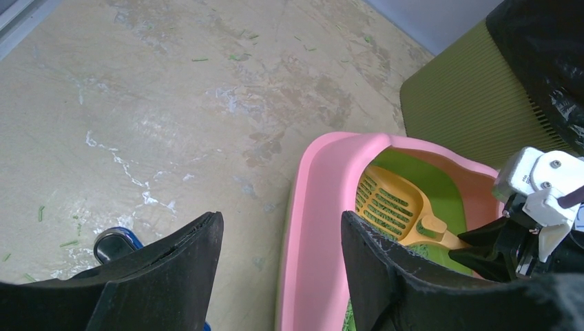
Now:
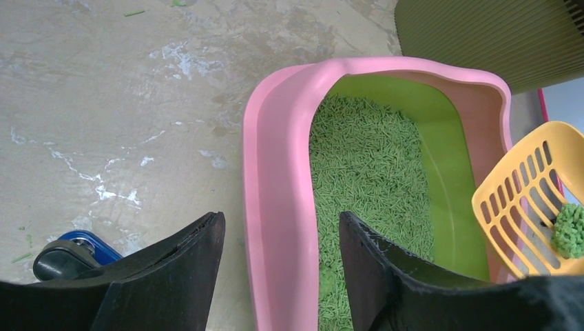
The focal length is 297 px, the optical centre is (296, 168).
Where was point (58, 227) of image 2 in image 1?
[105, 222]
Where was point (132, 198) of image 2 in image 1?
[171, 207]
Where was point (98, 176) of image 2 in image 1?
[146, 183]
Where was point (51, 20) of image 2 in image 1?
[137, 55]
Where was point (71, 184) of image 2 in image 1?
[123, 186]
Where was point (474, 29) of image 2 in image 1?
[464, 113]
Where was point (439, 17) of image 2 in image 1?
[437, 100]
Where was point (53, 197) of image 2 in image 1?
[106, 195]
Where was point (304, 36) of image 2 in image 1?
[328, 98]
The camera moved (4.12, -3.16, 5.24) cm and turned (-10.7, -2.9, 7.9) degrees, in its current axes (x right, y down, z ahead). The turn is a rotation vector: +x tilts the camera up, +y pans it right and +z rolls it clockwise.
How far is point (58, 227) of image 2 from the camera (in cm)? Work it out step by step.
Same point in image 1: (105, 222)
Lens distortion: small
Without the rotation = (105, 222) rotated by (10.7, 2.9, -7.9) degrees = (135, 189)
Shift in x = 135 − 58 = 77 px
Pixels from centre = 135 − 296 = -161 px
Depth = (focal length × move right − pixels from centre × move ahead) / shift = (297 × 4.12 − (-161) × 5.24) / 77 = (1223.64 − (-843.64)) / 77 = 2067.28 / 77 = 26.8 cm
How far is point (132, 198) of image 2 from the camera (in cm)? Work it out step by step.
Same point in image 1: (171, 207)
Lens distortion: small
Without the rotation = (171, 207) rotated by (10.7, 2.9, -7.9) degrees = (192, 167)
Shift in x = 192 − 132 = 60 px
Pixels from centre = 192 − 296 = -104 px
Depth = (focal length × move right − pixels from centre × move ahead) / shift = (297 × 4.12 − (-104) × 5.24) / 60 = (1223.64 − (-544.96)) / 60 = 1768.6 / 60 = 29.5 cm
